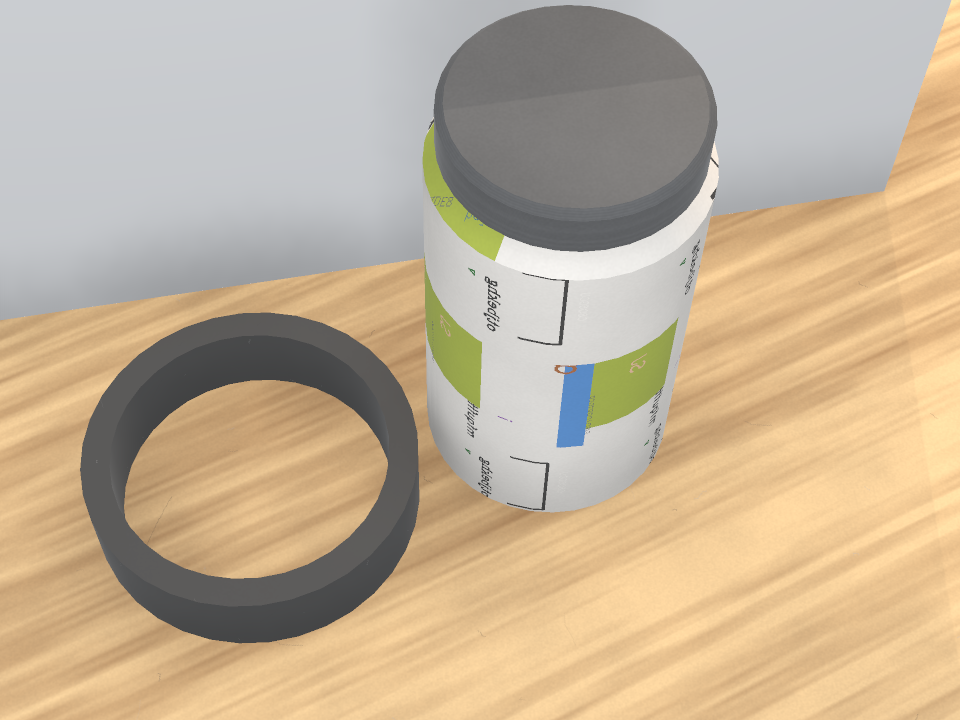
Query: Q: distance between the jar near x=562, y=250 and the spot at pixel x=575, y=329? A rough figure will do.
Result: about 1 in
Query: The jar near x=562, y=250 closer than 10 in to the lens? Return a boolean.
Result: false
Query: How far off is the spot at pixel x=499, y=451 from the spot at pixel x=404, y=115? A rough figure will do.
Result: about 4 in
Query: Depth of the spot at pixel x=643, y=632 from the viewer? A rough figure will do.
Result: about 18 in
